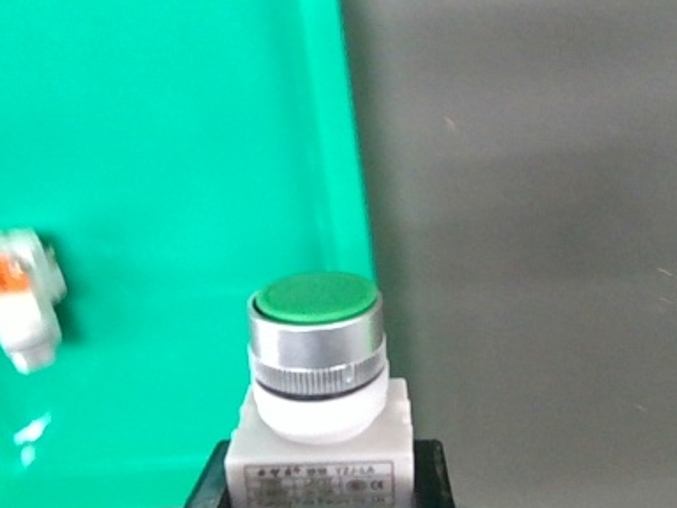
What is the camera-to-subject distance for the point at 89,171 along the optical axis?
0.324m

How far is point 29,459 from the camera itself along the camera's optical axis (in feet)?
1.354

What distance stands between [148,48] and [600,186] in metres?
0.210

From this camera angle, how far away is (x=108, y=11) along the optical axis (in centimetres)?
28.9

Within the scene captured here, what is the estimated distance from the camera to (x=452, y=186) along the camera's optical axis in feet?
1.034

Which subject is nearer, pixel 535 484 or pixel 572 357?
pixel 572 357

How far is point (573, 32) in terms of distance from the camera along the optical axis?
28.0 centimetres

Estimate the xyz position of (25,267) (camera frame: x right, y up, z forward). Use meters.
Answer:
(-0.145, -0.006, 0.324)

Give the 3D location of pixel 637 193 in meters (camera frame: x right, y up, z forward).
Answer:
(0.139, 0.028, 0.310)

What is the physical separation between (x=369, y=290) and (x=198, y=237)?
0.676 ft

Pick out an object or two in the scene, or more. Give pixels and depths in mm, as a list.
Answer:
- green button (314, 350): 130 mm

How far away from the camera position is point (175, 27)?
0.290 metres

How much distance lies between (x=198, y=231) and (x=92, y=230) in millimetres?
52

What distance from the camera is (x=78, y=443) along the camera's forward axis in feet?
1.326

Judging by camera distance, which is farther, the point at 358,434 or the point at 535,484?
the point at 535,484

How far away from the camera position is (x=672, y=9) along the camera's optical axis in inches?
10.74

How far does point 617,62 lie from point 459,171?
82mm
